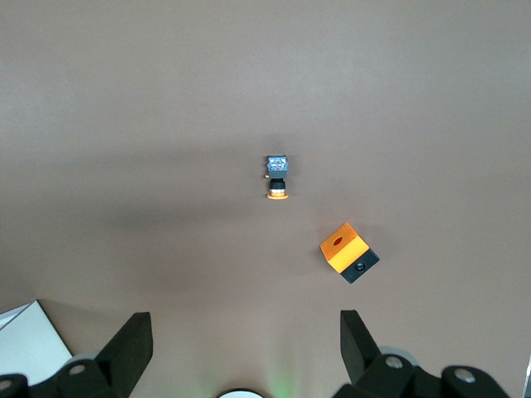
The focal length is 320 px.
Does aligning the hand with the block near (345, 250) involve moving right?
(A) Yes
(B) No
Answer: (A)
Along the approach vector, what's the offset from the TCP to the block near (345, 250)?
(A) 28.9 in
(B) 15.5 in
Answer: (B)
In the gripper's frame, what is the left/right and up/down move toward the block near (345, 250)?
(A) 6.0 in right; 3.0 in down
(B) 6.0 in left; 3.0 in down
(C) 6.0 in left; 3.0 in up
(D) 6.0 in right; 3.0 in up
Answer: (A)
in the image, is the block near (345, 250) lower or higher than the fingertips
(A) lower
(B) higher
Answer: (B)
